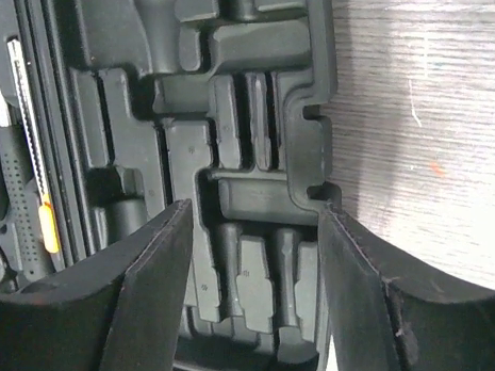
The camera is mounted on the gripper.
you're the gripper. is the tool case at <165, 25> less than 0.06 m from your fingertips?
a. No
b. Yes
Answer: a
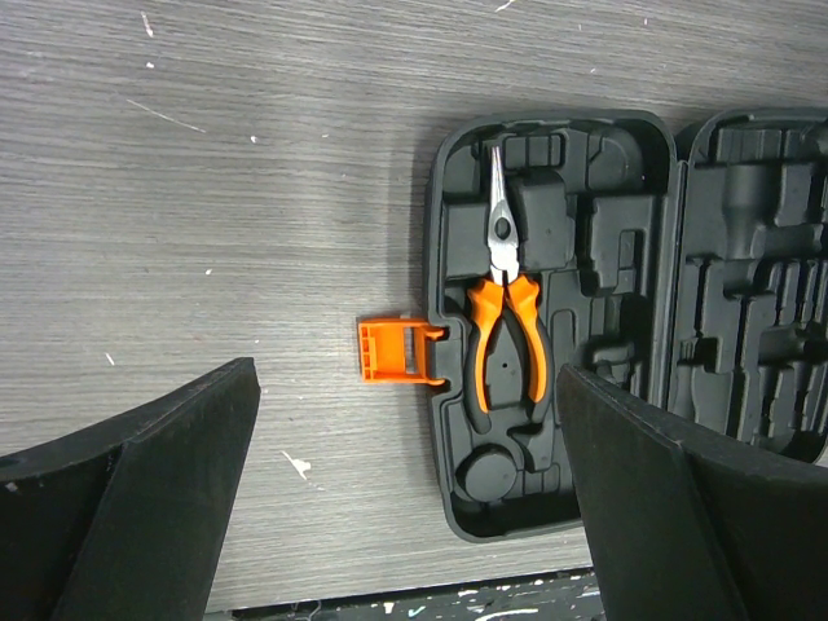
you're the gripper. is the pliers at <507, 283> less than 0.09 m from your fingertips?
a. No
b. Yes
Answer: a
